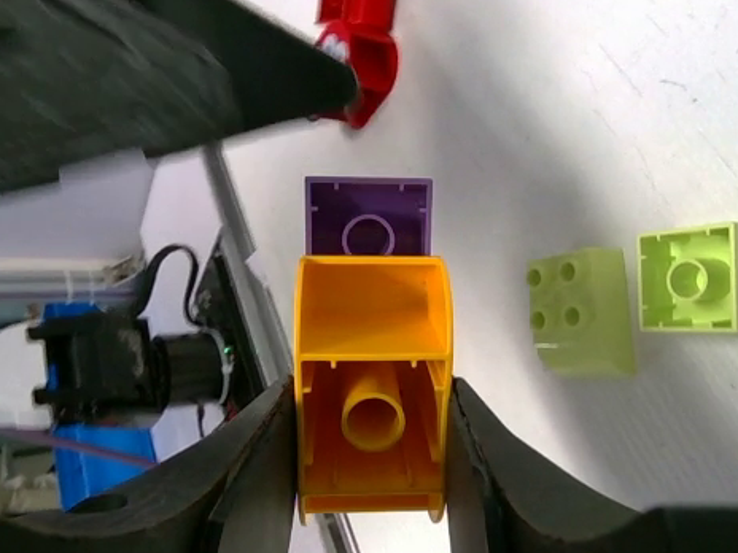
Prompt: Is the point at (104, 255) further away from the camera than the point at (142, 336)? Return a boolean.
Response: true

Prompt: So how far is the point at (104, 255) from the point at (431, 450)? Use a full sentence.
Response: Measured point to point, the point at (104, 255) and the point at (431, 450) are 30.8 in apart.

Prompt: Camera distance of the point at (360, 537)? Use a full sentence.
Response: In camera coordinates, the point at (360, 537) has a depth of 15.2 in.

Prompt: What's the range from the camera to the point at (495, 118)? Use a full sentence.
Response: The point at (495, 118) sits 11.2 in from the camera.

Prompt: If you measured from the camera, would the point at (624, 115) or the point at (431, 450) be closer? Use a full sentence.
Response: Weighing the point at (624, 115) against the point at (431, 450) for camera distance, the nearer is the point at (431, 450).

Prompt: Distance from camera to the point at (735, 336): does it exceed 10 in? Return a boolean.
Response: false

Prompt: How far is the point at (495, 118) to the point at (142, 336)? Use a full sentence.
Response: The segment joining the point at (495, 118) and the point at (142, 336) has a length of 12.9 in.

